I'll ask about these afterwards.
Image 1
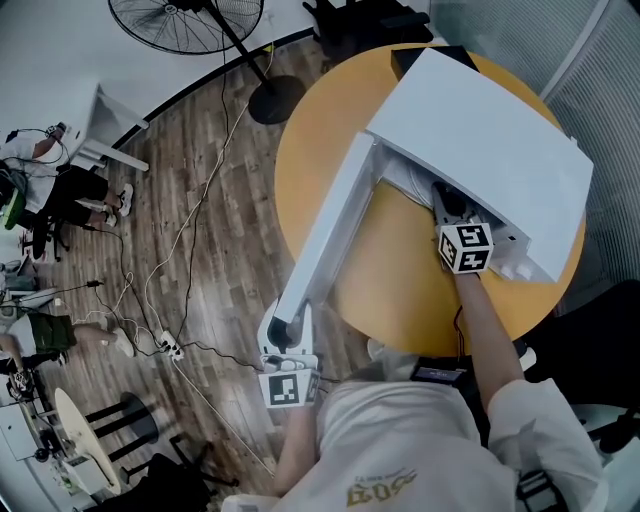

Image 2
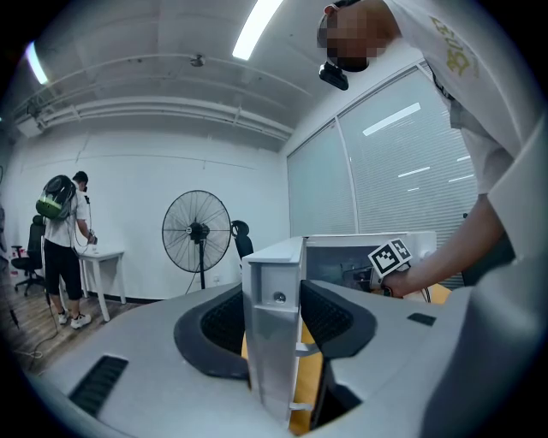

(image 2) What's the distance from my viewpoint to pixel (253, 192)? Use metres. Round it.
2.0 m
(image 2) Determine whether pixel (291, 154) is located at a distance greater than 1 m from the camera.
yep
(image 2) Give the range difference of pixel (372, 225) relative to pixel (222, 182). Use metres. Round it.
-0.9 m
